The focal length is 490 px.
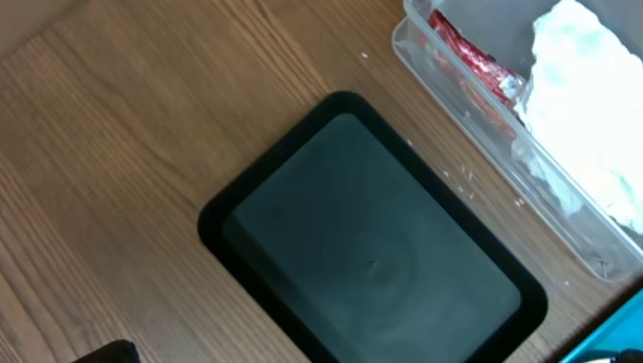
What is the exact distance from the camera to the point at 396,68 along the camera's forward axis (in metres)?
0.47

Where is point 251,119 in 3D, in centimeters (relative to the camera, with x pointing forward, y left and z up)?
(47.6, 6.5, 5.9)

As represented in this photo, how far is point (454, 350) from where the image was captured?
1.405ft

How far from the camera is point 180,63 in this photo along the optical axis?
1.607ft

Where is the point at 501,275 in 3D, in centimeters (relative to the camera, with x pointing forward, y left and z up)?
(43.4, -16.7, -8.7)

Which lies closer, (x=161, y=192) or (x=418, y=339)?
(x=418, y=339)

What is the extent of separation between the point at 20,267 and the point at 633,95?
58.8cm

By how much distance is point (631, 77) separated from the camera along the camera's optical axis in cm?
42.7

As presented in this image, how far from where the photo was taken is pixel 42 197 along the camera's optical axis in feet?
1.58

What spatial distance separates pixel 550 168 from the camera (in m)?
0.37

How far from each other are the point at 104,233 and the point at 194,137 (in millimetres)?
120

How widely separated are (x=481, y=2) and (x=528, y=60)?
7.4cm

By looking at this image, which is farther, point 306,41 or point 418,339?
point 306,41

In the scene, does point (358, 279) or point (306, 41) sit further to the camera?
point (306, 41)

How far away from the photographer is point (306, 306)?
44.6 cm

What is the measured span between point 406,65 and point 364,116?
6.6 cm

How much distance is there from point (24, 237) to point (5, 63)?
168 millimetres

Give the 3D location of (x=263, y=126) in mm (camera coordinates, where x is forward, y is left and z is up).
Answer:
(474, 54, 52)

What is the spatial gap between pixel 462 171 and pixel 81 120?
1.193 ft

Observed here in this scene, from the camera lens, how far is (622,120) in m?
0.42

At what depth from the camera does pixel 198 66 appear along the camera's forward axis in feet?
1.60
